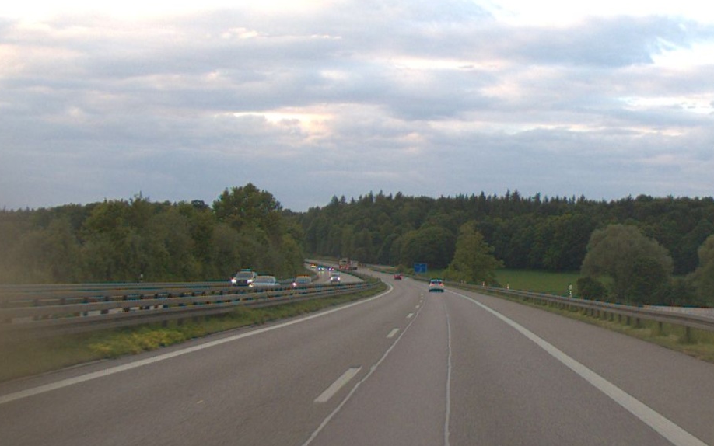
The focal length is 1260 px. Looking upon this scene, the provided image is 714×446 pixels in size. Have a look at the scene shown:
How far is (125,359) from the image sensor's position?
24.2m

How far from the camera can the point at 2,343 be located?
74.8 ft

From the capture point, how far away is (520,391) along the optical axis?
17.0m

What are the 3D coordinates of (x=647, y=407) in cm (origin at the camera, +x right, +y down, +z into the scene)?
(350, 212, 1482)

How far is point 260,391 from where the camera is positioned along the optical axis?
16937 millimetres

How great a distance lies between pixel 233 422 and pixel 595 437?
12.8ft

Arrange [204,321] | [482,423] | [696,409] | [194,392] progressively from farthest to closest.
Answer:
[204,321], [194,392], [696,409], [482,423]

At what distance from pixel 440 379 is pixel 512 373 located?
74.9 inches

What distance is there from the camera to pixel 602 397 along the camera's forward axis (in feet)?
53.0

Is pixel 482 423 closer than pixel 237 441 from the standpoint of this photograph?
No

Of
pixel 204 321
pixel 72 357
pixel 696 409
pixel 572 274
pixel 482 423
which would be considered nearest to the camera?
pixel 482 423

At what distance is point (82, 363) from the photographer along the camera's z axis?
74.2ft

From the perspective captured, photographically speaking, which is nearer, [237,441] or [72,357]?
[237,441]

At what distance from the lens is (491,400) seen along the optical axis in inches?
618

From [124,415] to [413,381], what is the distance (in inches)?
225

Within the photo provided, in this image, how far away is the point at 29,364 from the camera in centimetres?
2077

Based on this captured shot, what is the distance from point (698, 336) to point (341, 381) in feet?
47.5

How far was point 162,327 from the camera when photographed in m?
31.8

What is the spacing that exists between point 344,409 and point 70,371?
7655 millimetres

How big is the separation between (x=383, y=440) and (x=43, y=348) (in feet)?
42.5

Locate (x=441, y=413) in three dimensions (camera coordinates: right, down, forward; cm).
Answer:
(96, 207, 1422)

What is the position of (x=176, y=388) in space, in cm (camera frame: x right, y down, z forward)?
(-245, 216, 1741)

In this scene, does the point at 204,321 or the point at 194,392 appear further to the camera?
the point at 204,321
